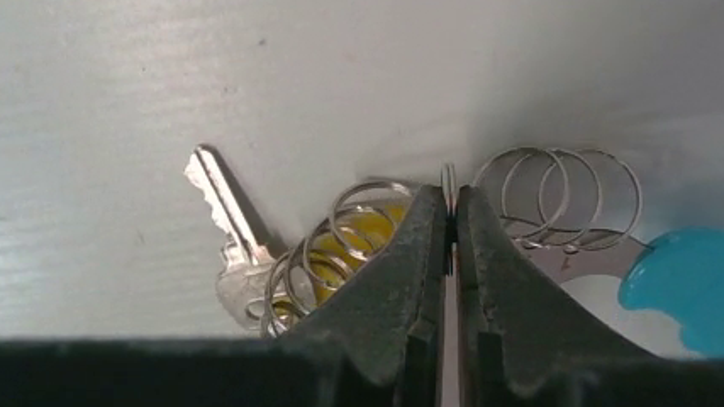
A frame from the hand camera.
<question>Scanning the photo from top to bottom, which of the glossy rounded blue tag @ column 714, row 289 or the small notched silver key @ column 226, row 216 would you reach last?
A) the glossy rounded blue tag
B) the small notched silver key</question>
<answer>A</answer>
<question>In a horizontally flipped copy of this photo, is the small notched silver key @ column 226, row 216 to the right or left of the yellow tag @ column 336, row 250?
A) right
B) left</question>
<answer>A</answer>
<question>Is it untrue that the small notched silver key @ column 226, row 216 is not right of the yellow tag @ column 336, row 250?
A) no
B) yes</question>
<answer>A</answer>
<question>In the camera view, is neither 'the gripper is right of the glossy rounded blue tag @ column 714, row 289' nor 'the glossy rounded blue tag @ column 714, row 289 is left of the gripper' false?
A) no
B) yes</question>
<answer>A</answer>
